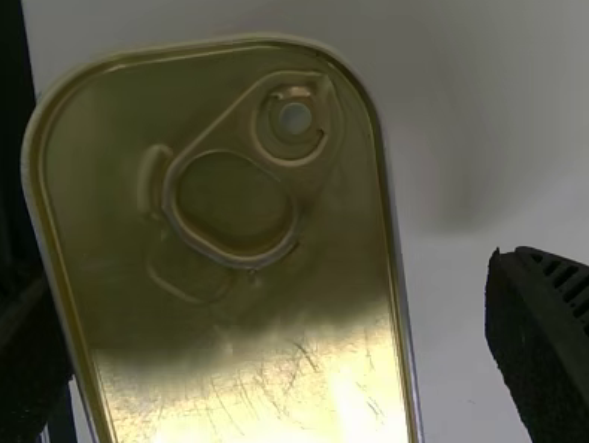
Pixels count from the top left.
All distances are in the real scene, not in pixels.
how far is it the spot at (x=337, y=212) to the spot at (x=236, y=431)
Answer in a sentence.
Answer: The estimated distance from the spot at (x=236, y=431) to the spot at (x=337, y=212) is 4.4 cm.
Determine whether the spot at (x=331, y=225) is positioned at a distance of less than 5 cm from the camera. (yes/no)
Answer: no
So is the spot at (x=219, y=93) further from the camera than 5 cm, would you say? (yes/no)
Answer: yes
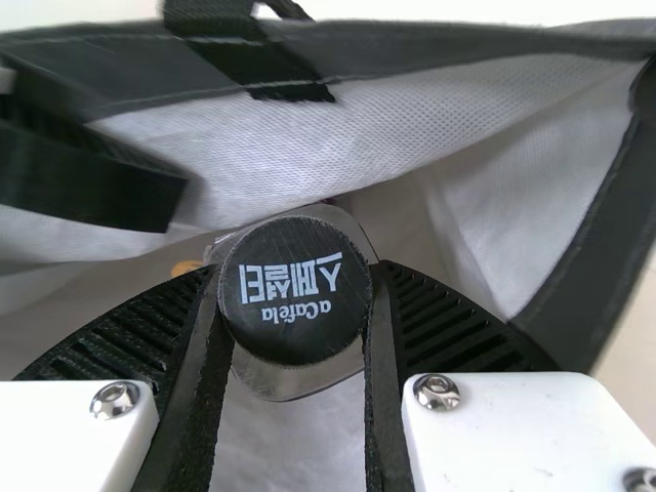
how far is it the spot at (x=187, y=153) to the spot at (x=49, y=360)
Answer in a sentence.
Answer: The estimated distance from the spot at (x=49, y=360) to the spot at (x=187, y=153) is 8.1 cm.
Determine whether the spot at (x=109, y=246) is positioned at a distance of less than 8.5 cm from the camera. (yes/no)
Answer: no
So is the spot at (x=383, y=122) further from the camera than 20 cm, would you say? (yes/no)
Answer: no
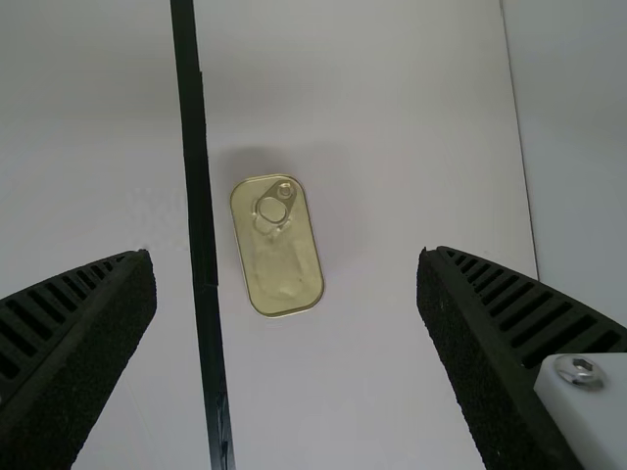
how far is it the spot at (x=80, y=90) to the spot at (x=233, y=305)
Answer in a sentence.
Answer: The estimated distance from the spot at (x=233, y=305) to the spot at (x=80, y=90) is 20.8 cm.
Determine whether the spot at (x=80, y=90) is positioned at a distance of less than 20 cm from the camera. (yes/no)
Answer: no
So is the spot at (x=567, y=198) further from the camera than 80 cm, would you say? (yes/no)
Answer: no
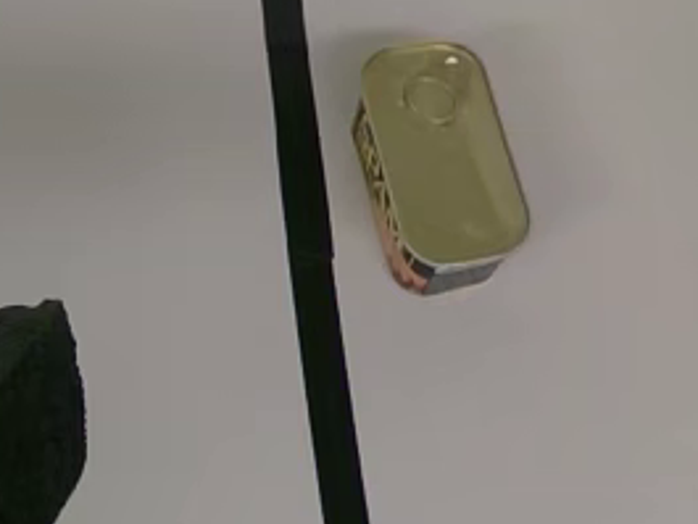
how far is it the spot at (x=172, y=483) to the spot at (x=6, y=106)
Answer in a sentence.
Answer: The estimated distance from the spot at (x=6, y=106) to the spot at (x=172, y=483) is 17.9 cm.
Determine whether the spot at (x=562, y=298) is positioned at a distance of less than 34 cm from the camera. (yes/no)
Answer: no
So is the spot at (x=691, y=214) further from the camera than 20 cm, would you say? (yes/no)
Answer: yes
